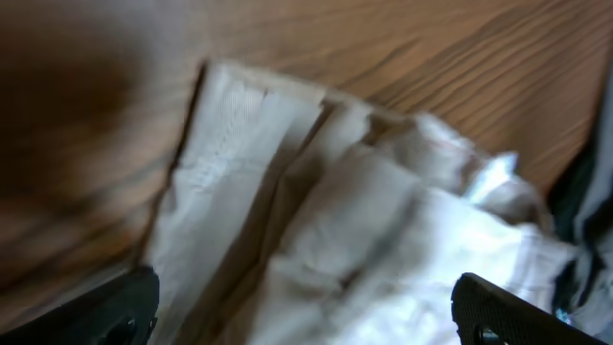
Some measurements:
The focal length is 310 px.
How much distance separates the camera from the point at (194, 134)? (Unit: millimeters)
Depth: 96 millimeters.
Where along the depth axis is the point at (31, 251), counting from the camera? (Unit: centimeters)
The depth is 8.2 centimeters.
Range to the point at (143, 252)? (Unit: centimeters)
Depth: 9.8 centimeters.
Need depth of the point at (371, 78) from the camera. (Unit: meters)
The depth is 0.129 meters.
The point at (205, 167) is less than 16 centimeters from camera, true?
Yes.
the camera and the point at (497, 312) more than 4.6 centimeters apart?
Yes.
